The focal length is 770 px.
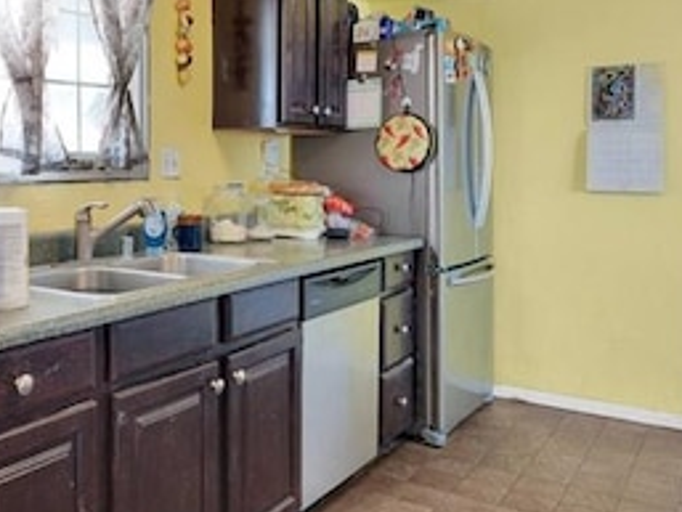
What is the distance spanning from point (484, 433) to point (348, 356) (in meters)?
1.14

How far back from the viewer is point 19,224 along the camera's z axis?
1.61 m

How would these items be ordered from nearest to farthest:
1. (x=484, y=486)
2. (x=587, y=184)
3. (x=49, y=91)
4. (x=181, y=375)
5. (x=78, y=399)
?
(x=78, y=399) < (x=181, y=375) < (x=49, y=91) < (x=484, y=486) < (x=587, y=184)

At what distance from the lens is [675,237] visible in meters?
3.92

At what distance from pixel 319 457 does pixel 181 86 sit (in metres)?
1.46

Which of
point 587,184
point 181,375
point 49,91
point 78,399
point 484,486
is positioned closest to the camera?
point 78,399

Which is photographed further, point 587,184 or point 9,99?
point 587,184

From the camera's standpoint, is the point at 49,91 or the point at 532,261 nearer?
the point at 49,91

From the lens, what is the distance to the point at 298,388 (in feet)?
8.27

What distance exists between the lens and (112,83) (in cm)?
259

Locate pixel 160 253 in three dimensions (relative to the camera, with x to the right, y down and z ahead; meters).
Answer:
(-0.64, -0.01, 2.67)

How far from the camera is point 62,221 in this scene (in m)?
2.41

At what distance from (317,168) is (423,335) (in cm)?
87

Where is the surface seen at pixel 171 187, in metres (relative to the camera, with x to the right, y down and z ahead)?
(-0.66, -0.27, 2.94)

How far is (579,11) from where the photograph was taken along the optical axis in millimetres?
3956

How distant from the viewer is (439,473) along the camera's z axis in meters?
3.22

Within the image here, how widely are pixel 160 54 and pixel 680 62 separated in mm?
2356

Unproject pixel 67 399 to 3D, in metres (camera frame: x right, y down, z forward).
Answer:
(-0.58, 0.31, 1.60)

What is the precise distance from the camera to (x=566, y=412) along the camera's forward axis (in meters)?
4.15

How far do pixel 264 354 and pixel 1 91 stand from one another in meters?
1.12

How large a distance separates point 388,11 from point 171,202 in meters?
2.17

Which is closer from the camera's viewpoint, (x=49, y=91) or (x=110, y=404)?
(x=110, y=404)

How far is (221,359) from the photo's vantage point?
6.98 ft
